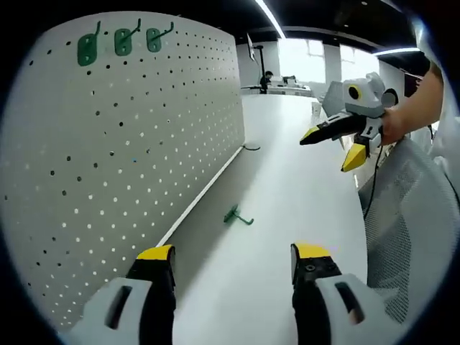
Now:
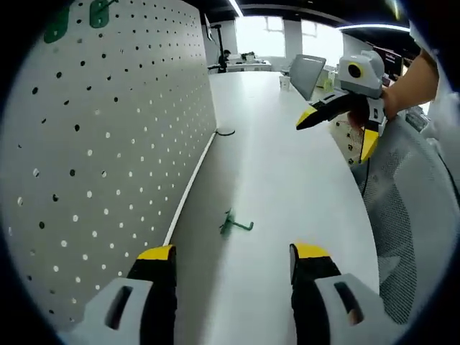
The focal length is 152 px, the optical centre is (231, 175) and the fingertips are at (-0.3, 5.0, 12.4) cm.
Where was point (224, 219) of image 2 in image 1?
[229, 211]
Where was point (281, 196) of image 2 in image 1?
[285, 202]
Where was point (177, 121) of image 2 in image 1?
[202, 134]
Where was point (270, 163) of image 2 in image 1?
[283, 175]
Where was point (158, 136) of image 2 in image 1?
[182, 144]
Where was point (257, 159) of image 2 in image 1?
[273, 171]
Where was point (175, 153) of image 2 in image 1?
[196, 160]
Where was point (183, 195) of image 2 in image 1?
[196, 197]
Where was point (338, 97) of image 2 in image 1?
[341, 118]
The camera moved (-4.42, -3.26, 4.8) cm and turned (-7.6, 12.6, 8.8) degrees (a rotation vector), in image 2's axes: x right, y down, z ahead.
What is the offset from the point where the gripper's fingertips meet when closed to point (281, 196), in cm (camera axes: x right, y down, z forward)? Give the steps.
In image 1: (285, 202)
Lens distortion: small
With the camera's turn undone = (285, 202) rotated by (7.6, -12.6, -8.8) degrees = (251, 175)
Parallax in x = 251 − 281 = -30 px
Pixels from centre = 251 − 231 = 20 px
Depth = (focal length × move right − pixels from centre × move ahead) ÷ parallax = (152 × (-4.42) − 20 × 4.8) ÷ (-30) = (-671.84 − 96) ÷ (-30) = -767.84 ÷ (-30) = 25.6 cm
Right of the camera ≈ 8.7 cm
Down from the camera ≈ 3.7 cm
Offset = (right, down, depth) − fingertips = (8.7, 3.7, 25.6) − (-0.3, 5.0, 12.4) = (9.0, -1.3, 13.2) cm
If I closed now, would that point be between the fingertips? no
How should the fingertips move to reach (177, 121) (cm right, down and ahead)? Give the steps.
In image 1: (202, 134)
Lens distortion: too large to triangulate
Depth ≈ 22.9 cm
Right of the camera ≈ -8.9 cm
Down from the camera ≈ -8.8 cm
Offset = (right, down, depth) − fingertips = (-8.9, -8.8, 22.9) − (-0.3, 5.0, 12.4) = (-8.6, -13.8, 10.5) cm
If I closed now, would that point be between the fingertips? no
